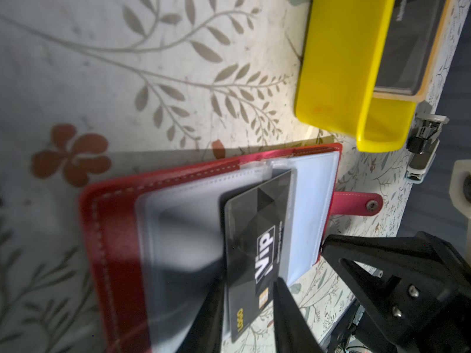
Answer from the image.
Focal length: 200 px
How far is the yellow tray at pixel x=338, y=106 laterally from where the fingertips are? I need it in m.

right by 0.041m

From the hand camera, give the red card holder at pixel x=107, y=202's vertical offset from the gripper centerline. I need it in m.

up by 0.056m

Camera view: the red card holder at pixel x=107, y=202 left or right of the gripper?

left

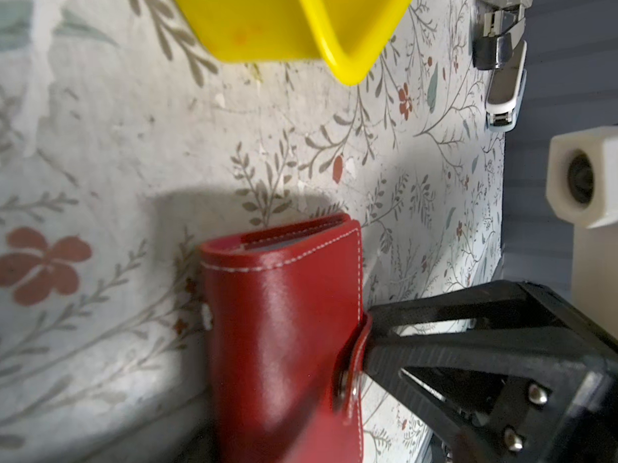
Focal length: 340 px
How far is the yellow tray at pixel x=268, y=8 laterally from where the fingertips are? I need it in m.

left by 0.012m

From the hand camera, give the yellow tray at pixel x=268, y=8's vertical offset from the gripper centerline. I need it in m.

up by 0.098m

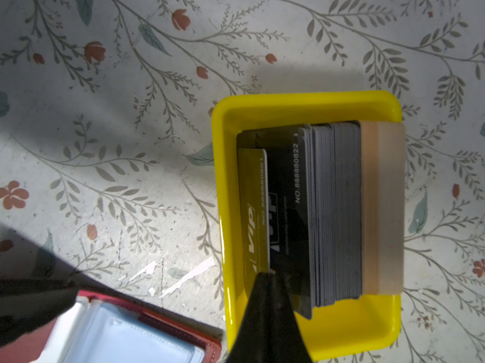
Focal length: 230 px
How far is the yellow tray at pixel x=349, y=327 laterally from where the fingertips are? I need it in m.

right by 0.046m

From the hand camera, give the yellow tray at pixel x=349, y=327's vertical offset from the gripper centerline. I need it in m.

down by 0.056m

